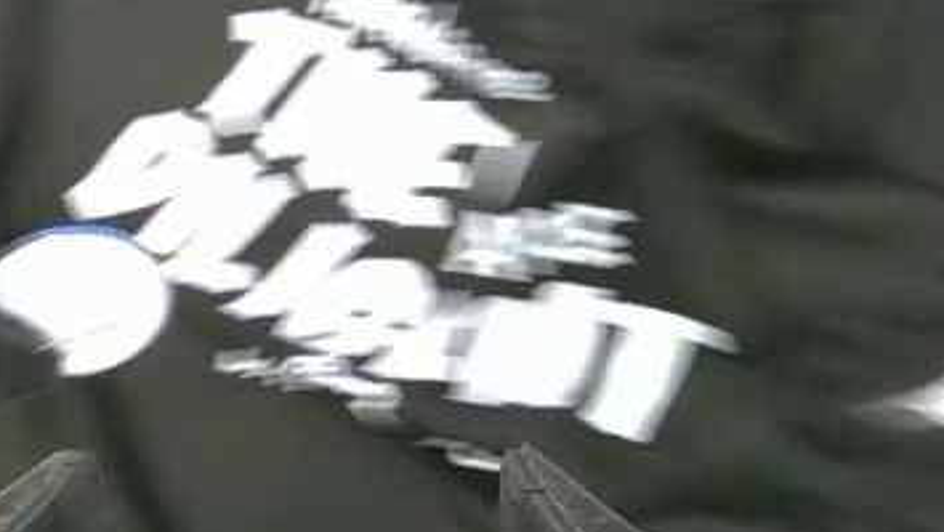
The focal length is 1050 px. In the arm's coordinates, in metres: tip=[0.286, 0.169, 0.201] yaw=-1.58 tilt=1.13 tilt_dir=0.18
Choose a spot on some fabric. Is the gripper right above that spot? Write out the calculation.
Fabric: at (315, 102)
Going straight down, the gripper lands at: (536, 529)
Error right in the picture ≈ -0.069 m
Error up in the picture ≈ 0.149 m
Picture right, in the arm's axes = (cos(yaw), sin(yaw)) = (cos(-1.58), sin(-1.58)) = (-0.009, -1.000)
Picture up, in the arm's axes = (-sin(yaw), cos(yaw)) = (1.000, -0.009)
Move = error right × picture right + error up × picture up = -0.069 × (-0.009, -1.000) + 0.149 × (1.000, -0.009) = (0.150, 0.068) m
New position = tip + move = (0.286, 0.169) + (0.150, 0.068) = (0.436, 0.237) m
Distance to move = √(0.150² + 0.068²) = 0.165 m
Lined up (within 0.02 m)? 0.165 ≥ 0.02, so no
